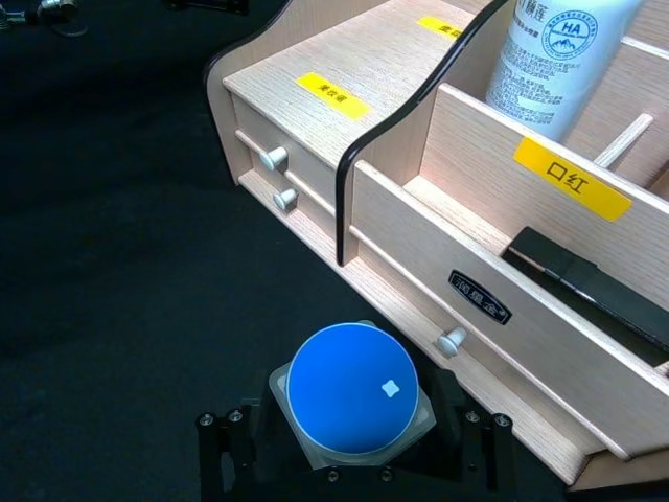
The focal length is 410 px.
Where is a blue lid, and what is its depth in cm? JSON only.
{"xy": [351, 386], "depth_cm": 16.8}
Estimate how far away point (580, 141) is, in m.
0.222
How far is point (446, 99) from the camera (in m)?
0.200
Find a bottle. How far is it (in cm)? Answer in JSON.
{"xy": [562, 42], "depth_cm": 15.8}
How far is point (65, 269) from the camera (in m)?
0.268
